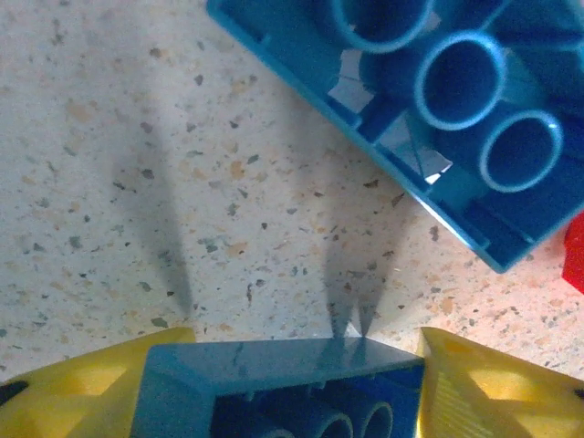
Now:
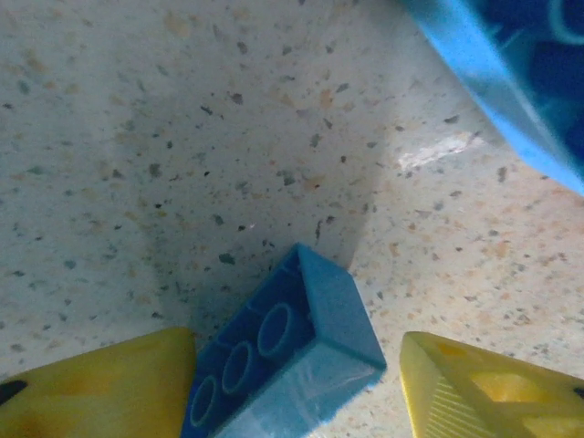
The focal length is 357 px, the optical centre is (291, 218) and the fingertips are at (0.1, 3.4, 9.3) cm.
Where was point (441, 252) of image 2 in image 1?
[381, 310]
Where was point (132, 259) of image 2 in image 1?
[64, 326]
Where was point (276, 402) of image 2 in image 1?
out of view
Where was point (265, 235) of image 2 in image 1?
[195, 300]
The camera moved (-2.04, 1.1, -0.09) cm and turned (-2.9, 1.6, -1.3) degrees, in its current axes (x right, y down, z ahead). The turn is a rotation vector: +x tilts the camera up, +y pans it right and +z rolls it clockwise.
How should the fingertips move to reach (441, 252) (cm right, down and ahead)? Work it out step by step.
In image 1: (381, 310)
Lens distortion: small
Corrected for the turn = (381, 310) rotated by (2.9, -1.6, 1.3) degrees = (368, 292)
Shift in x = 368 - 441 = -73 px
Pixels from centre = 368 - 291 = 77 px
Depth = (focal length * move right - pixels from centre * move ahead) / shift = (357 * (-2.04) - 77 * (-0.09)) / (-73) = (-728.28 - (-6.93)) / (-73) = -721.35 / (-73) = 9.9 cm
Right of the camera = (x - centre x) * depth / focal length = (441 - 291) * 9.9 / 357 = 4.2 cm
Down from the camera = (y - centre y) * depth / focal length = (252 - 218) * 9.9 / 357 = 0.9 cm
From the fingertips = (right, down, depth) - fingertips = (4.2, 0.9, 9.9) - (0.1, 3.4, 9.3) = (4.1, -2.5, 0.6) cm
Would closing now pinch that exact spot? no
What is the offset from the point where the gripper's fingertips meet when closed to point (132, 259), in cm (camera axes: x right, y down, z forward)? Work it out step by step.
In image 1: (64, 326)
Lens distortion: small
Corrected for the turn = (64, 326) rotated by (2.9, -1.6, 1.3) degrees = (51, 303)
Shift in x = 51 - 132 = -81 px
Pixels from centre = 51 - 291 = -240 px
Depth = (focal length * move right - pixels from centre * move ahead) / shift = (357 * (-2.04) - (-240) * (-0.09)) / (-81) = (-728.28 - 21.6) / (-81) = -749.88 / (-81) = 9.3 cm
Right of the camera = (x - centre x) * depth / focal length = (132 - 291) * 9.3 / 357 = -4.1 cm
Down from the camera = (y - centre y) * depth / focal length = (259 - 218) * 9.3 / 357 = 1.1 cm
From the fingertips = (right, down, depth) - fingertips = (-4.1, 1.1, 9.3) - (0.1, 3.4, 9.3) = (-4.2, -2.3, 0.0) cm
Would closing now pinch that exact spot? no
